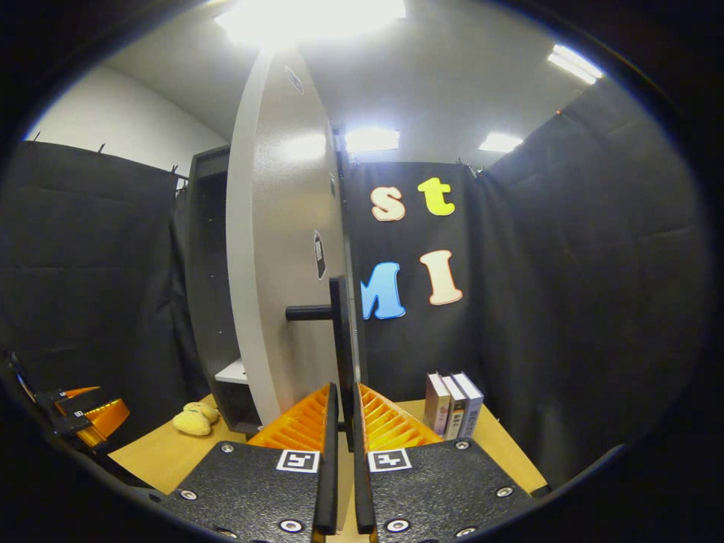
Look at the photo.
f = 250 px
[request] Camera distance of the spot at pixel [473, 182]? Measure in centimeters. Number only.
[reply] 130.0
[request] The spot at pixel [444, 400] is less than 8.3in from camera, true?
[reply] nope
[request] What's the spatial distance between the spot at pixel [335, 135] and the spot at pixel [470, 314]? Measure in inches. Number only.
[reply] 41.9
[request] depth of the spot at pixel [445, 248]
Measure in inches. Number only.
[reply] 47.9
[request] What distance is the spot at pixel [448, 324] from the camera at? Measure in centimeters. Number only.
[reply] 111.6
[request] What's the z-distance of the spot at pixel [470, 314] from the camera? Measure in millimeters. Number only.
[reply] 1117
